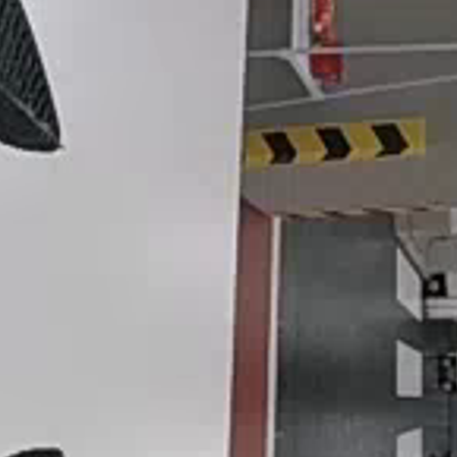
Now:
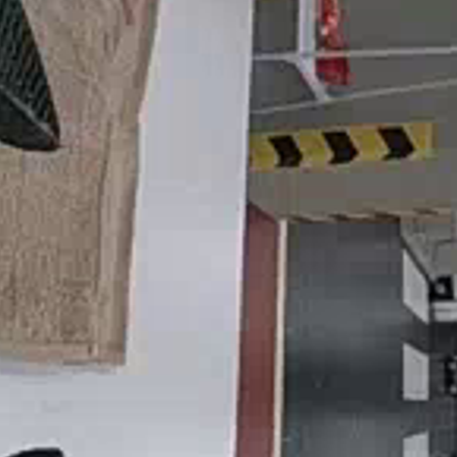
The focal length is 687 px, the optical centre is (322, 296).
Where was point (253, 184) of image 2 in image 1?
[247, 180]
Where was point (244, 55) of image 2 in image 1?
[239, 52]
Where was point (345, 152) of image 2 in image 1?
[338, 149]
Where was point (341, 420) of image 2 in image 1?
[335, 417]
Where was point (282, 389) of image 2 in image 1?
[275, 386]
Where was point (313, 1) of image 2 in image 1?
out of view
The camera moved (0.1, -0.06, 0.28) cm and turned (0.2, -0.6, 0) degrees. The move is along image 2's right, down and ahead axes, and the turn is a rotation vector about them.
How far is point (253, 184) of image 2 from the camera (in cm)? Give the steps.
Same point in image 1: (247, 180)
Lens distortion: small
Corrected for the turn = (247, 180) rotated by (-0.2, 0.6, 0) degrees = (254, 183)
Parallax in x = 254 - 253 = 1 px, too small to triangulate
Estimated depth ≈ 258.1 cm
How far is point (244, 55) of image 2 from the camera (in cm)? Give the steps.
Same point in image 1: (239, 52)
Lens distortion: small
Corrected for the turn = (239, 52) rotated by (-0.2, 0.6, 0) degrees = (246, 55)
Parallax in x = 246 - 244 = 2 px, too small to triangulate
Estimated depth ≈ 60.8 cm
